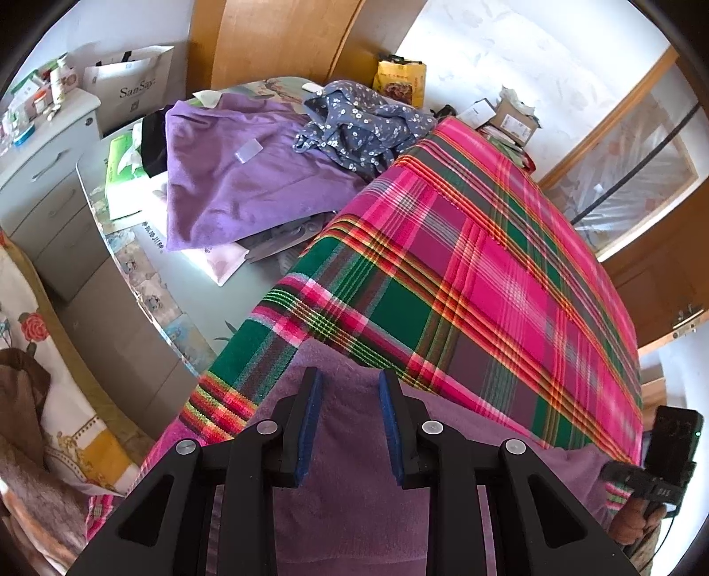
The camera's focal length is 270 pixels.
Out of the light purple fleece garment @ column 346, row 448 and the blue floral garment @ column 364, row 124, the one further from the camera is the blue floral garment.
Comparing how far pixel column 426, row 287 and pixel column 473, row 125 are from the camera, the farther is pixel column 473, row 125.
As far as I can tell, pixel column 309, row 123 is 305 mm from the camera.
The range from the camera to pixel column 413, row 215 is 224 mm.
From the blue floral garment @ column 364, row 124 to the light purple fleece garment @ column 346, row 448 it is 310 mm.
Between pixel column 259, row 178 and pixel column 292, row 110, the object deeper in the scene is pixel column 292, row 110.
Measured from the camera, pixel column 543, row 200 is 413 mm away.
